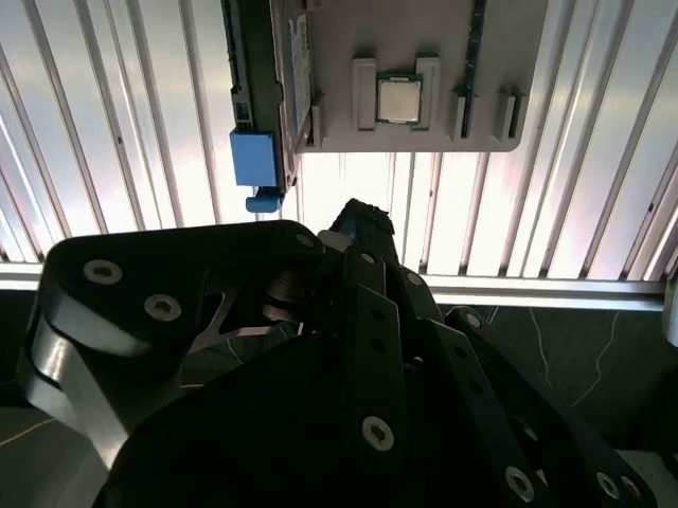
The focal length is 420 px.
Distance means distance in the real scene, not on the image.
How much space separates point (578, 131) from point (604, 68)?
0.161ft

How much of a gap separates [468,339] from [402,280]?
0.082ft

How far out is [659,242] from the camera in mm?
393

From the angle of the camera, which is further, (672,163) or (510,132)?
(672,163)

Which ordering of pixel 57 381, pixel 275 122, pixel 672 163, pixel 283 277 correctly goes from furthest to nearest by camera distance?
1. pixel 672 163
2. pixel 275 122
3. pixel 283 277
4. pixel 57 381

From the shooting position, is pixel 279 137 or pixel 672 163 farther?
pixel 672 163

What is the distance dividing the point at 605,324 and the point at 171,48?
154.8 cm

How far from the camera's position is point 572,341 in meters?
1.470

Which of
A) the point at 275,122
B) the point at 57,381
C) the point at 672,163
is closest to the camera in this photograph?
the point at 57,381

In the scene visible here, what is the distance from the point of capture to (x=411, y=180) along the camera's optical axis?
37.4cm

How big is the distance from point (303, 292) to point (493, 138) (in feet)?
0.935

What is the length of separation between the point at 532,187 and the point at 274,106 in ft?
0.885

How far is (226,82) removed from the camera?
1.105 ft

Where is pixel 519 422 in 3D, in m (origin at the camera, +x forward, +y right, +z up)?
(0.094, 0.041, -0.039)

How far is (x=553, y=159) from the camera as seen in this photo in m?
0.357

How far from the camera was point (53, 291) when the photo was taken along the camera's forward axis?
0.068m

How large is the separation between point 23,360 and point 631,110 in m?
0.412

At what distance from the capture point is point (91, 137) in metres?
0.367

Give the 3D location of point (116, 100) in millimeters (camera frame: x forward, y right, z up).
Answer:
(349, -185, 128)

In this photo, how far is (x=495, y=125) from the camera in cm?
33.1

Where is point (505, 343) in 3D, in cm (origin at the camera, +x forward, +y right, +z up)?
(11.5, 4.6, -2.5)

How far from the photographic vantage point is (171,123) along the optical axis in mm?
357

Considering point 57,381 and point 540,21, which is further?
point 540,21
